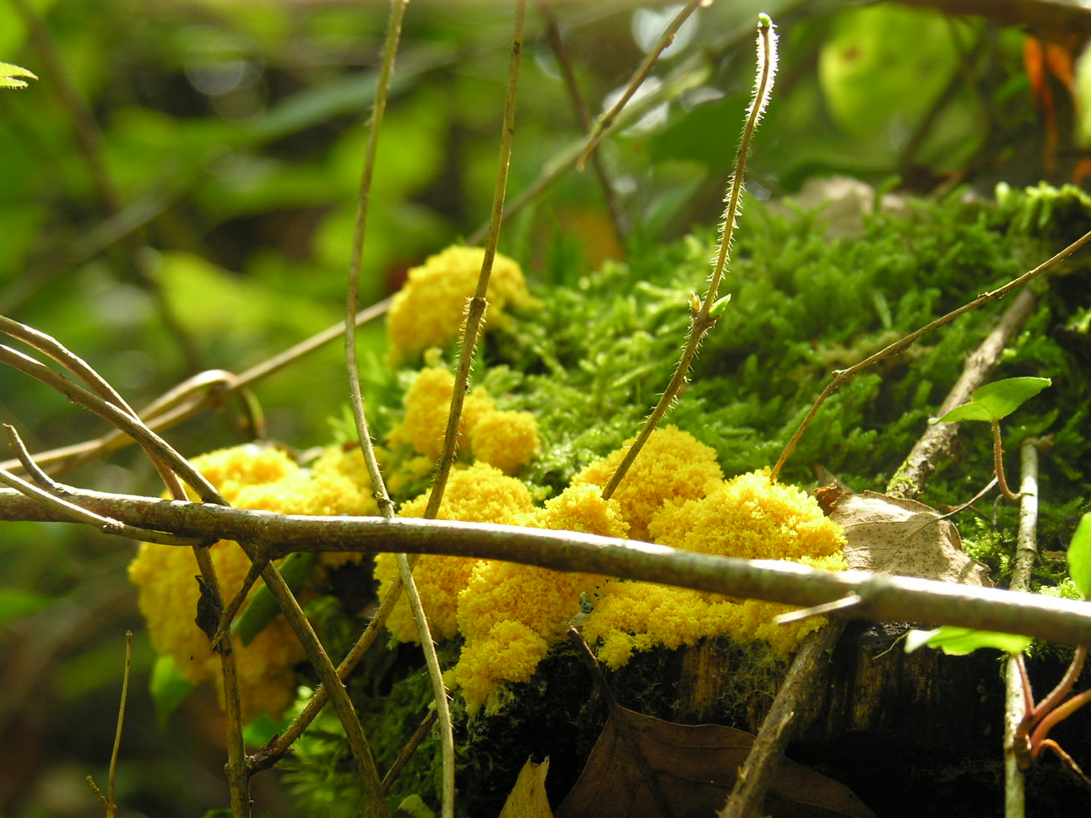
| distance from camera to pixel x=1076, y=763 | 18.4 cm |
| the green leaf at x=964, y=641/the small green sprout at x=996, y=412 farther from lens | the small green sprout |
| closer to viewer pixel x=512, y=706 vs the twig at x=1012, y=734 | the twig at x=1012, y=734 |
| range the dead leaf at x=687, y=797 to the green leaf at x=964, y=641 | 5.1 cm |
